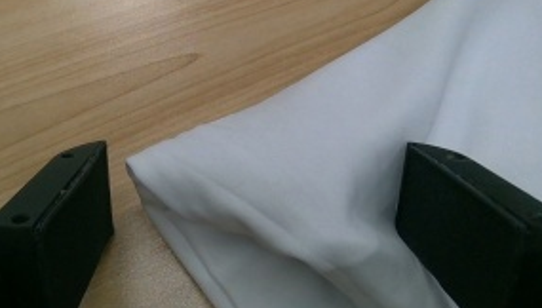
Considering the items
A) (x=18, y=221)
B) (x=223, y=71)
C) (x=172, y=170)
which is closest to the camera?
(x=18, y=221)

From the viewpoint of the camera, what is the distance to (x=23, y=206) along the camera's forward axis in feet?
0.205

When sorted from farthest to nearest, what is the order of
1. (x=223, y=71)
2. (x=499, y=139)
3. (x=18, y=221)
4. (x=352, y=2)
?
(x=352, y=2) > (x=223, y=71) > (x=499, y=139) > (x=18, y=221)

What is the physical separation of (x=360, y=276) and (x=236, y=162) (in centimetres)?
3.4

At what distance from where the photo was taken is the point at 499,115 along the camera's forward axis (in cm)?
11.1

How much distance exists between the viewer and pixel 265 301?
0.274ft

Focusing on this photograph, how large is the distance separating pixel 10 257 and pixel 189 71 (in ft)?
0.265

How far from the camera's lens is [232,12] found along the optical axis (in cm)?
14.1

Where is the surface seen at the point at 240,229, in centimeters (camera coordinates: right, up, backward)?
(-0.7, -1.6, -8.6)

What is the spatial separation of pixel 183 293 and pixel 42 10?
106 millimetres

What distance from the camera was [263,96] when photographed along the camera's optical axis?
125 mm

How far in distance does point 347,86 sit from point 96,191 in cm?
6.6

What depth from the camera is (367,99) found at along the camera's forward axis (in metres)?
0.106

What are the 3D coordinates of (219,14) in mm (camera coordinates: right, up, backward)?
(-18, 48, -140)

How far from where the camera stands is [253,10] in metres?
0.143

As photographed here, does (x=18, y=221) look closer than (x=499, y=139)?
Yes

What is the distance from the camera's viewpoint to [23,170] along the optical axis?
10.3 cm

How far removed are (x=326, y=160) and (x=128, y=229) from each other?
0.153 ft

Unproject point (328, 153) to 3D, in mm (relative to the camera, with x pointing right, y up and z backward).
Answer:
(12, 0, -95)

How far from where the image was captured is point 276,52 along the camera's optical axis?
0.134 metres

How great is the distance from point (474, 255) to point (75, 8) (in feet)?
0.443

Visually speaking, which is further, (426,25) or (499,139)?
(426,25)

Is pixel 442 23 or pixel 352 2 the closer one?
pixel 442 23
